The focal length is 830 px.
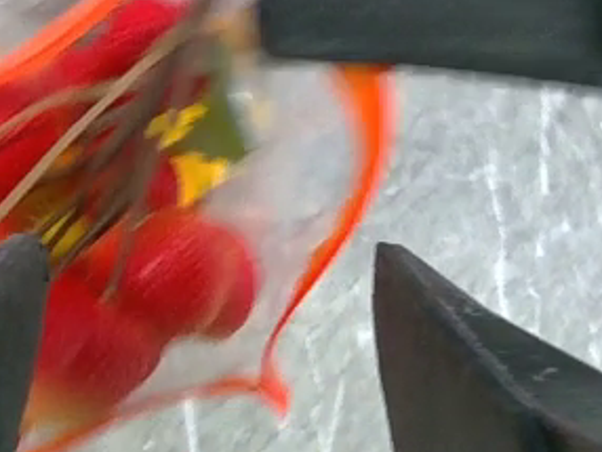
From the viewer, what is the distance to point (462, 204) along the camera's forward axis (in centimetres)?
52.9

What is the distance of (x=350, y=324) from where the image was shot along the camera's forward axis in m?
0.472

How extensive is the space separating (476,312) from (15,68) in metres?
0.131

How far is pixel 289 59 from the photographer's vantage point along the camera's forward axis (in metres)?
0.172

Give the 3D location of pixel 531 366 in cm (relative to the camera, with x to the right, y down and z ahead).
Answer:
(2.5, 1.5, 9.2)

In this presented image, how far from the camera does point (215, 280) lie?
0.739ft

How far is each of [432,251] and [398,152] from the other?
6.4 centimetres

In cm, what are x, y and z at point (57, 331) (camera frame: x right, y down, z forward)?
(-6.1, 2.6, 20.6)

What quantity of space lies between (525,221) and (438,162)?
0.075 metres

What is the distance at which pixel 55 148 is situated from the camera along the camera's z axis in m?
0.199

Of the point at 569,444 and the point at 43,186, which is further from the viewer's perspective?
the point at 43,186

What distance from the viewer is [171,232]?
8.63 inches

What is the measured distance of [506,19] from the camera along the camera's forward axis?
15.7 centimetres

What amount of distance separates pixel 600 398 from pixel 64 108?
0.491 feet

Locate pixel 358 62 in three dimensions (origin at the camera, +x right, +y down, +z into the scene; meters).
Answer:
(0.012, -0.034, 0.168)

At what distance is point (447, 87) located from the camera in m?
0.544

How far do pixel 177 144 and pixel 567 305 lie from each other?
1.324 feet

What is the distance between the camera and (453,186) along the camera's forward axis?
1.733ft
